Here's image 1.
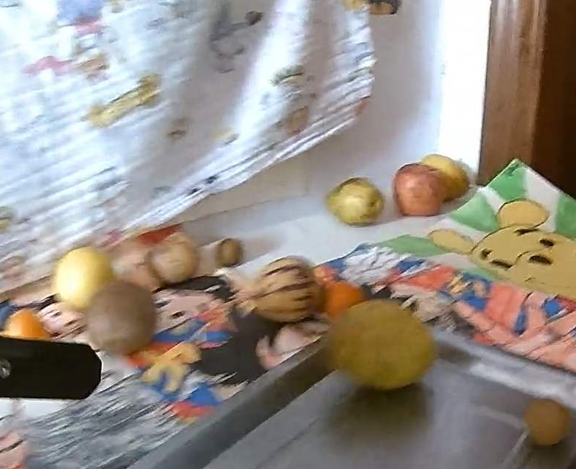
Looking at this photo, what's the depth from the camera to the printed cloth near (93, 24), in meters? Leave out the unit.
0.407
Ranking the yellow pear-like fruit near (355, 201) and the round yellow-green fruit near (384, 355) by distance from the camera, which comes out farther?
yellow pear-like fruit
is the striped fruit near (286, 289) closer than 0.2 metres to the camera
No.
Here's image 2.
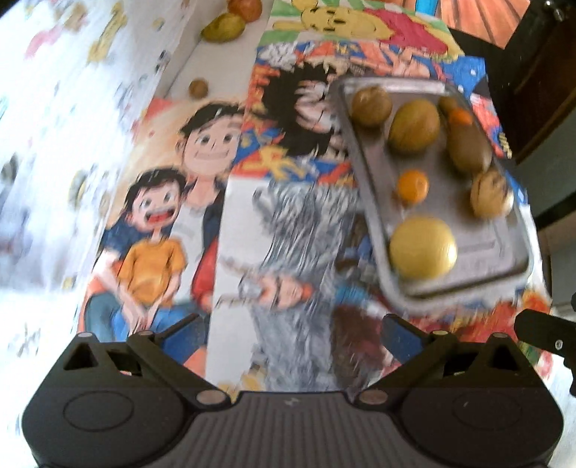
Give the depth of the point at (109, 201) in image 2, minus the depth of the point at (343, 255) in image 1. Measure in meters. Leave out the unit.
-0.297
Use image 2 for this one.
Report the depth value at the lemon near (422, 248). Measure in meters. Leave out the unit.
0.198
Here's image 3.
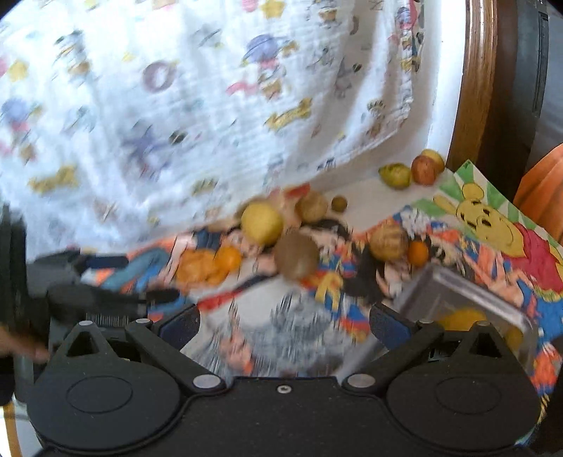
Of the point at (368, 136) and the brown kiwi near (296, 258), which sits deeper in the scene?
point at (368, 136)
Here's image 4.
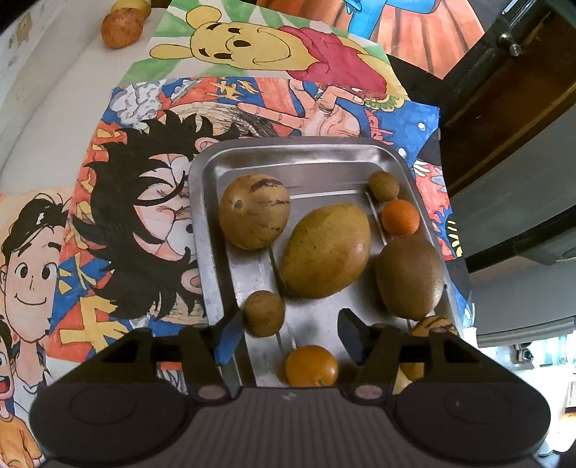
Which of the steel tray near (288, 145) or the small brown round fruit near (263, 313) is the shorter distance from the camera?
small brown round fruit
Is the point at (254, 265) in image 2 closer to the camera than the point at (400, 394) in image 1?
Yes.
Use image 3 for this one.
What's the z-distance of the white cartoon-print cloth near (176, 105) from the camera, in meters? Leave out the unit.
0.235
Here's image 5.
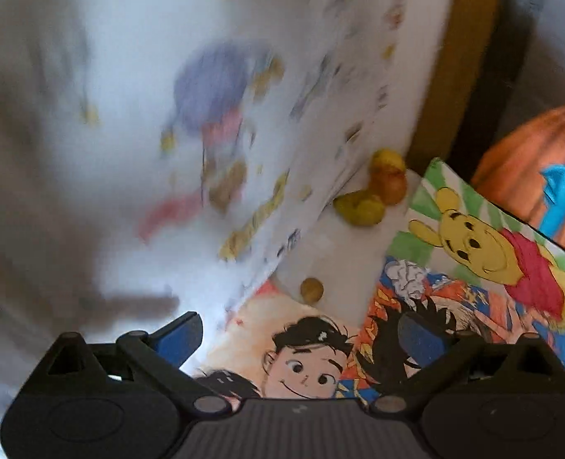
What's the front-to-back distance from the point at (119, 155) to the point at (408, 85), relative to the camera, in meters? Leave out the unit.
0.365
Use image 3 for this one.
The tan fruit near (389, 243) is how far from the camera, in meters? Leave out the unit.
0.307
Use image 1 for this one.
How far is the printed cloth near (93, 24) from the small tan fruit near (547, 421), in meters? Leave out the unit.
0.430
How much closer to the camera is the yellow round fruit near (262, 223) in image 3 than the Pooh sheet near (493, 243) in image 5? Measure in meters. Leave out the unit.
0.098
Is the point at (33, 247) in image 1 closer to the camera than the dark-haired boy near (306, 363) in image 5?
No.
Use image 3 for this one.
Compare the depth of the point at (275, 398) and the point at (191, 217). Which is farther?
point at (191, 217)
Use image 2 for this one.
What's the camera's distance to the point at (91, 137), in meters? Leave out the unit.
0.180
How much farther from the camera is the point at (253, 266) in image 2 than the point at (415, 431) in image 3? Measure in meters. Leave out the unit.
0.205
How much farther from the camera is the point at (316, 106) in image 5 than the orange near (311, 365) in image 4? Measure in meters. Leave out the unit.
0.039
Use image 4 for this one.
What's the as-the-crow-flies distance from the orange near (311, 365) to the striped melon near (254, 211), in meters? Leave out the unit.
0.096
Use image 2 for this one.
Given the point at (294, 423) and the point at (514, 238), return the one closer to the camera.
point at (294, 423)
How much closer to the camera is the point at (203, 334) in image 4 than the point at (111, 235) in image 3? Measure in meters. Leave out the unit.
0.182
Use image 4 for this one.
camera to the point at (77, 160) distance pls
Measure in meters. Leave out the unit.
0.169
